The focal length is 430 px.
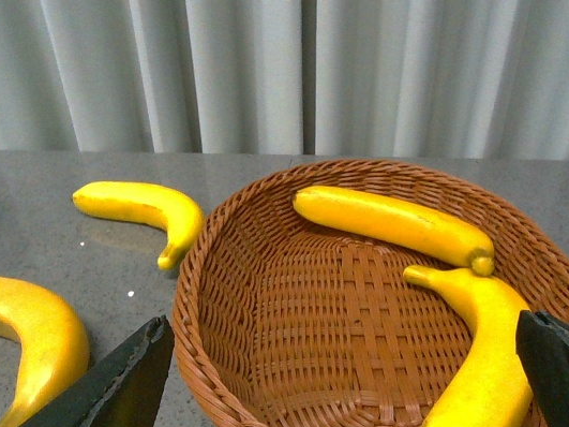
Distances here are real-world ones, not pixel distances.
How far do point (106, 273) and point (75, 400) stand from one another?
336 millimetres

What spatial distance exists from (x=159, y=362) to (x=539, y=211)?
49.1 cm

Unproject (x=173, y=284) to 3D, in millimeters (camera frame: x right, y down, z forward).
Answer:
(-95, 61, 366)

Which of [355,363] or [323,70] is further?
[323,70]

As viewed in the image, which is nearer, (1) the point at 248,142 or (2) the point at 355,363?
(2) the point at 355,363

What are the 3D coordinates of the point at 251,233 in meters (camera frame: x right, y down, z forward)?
(-0.029, 0.017, 0.372)

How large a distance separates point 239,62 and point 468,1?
0.318 meters

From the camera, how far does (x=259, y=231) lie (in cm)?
38.2

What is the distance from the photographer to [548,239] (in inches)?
11.65

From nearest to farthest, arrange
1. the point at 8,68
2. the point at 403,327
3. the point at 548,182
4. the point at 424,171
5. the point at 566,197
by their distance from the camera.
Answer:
the point at 403,327 → the point at 424,171 → the point at 566,197 → the point at 548,182 → the point at 8,68

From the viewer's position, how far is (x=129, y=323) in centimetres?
32.5

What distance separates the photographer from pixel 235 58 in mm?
620

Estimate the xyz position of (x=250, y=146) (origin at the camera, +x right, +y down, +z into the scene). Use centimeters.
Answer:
(-5.4, -10.5, 67.9)

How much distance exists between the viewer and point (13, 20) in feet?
2.055

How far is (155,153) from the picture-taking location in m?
0.657

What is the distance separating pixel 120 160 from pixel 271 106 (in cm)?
23.5

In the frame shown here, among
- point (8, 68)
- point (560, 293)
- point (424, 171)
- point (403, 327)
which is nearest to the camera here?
point (560, 293)

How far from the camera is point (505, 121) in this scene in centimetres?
62.3

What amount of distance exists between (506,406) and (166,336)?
18.7 cm

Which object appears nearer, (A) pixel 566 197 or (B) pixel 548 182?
(A) pixel 566 197

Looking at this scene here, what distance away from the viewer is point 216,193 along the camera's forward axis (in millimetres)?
529

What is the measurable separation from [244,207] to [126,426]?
0.293 meters

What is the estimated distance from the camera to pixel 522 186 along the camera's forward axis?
531mm
